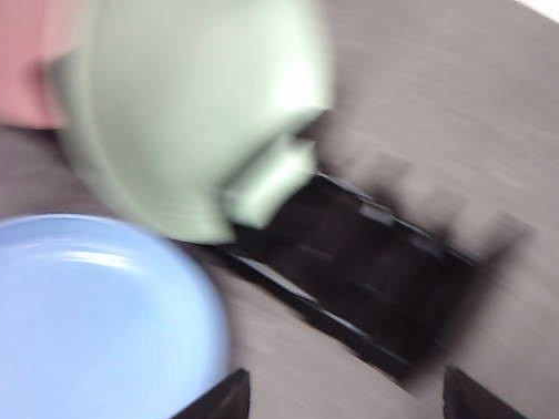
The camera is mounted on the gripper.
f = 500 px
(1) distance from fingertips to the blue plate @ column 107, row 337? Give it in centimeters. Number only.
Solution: 24.5
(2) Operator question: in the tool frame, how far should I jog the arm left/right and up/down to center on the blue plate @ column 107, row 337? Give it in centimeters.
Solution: left by 15.1; down by 8.5
